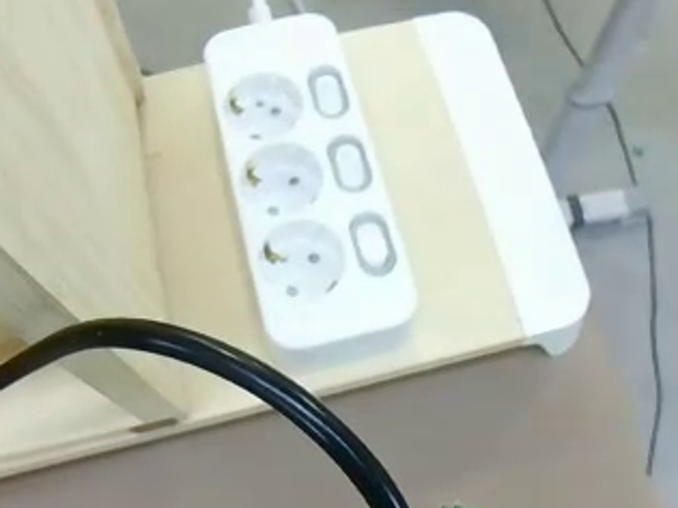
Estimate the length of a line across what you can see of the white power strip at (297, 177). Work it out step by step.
Real size ≈ 6.8 cm
Edge pixels: (233, 193), (375, 159)
Apparent size = √((375 - 233)² + (193 - 159)²) = 146 px
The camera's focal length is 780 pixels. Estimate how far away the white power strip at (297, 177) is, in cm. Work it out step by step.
Depth = focal length · real size / apparent size = 780 · 6.8 / 146 = 36.3 cm
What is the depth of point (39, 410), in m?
0.337
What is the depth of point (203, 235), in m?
0.381
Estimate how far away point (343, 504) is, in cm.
40.3
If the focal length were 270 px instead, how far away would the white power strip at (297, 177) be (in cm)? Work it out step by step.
Depth = focal length · real size / apparent size = 270 · 6.8 / 146 = 12.6 cm
